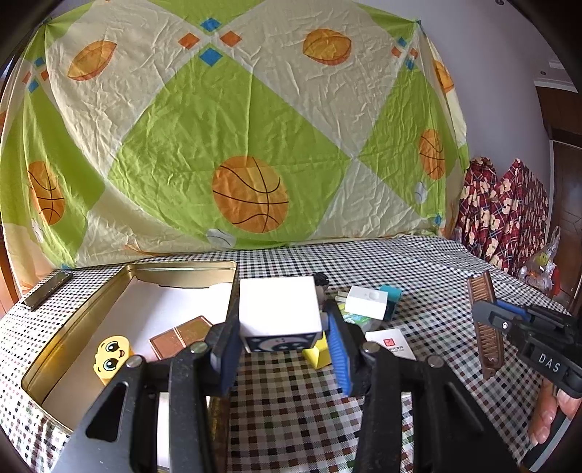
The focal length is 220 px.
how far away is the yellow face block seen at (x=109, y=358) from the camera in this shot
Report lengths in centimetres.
Approximately 13.7 centimetres

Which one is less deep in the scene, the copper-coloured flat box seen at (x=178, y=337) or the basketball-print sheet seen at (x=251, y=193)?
The copper-coloured flat box

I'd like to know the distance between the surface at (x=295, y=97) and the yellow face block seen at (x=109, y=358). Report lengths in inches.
Approximately 20.4 inches

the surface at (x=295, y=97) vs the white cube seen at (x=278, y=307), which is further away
The surface at (x=295, y=97)

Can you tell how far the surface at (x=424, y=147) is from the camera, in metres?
Approximately 0.509 metres

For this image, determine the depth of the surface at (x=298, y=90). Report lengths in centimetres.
Approximately 38.0 centimetres

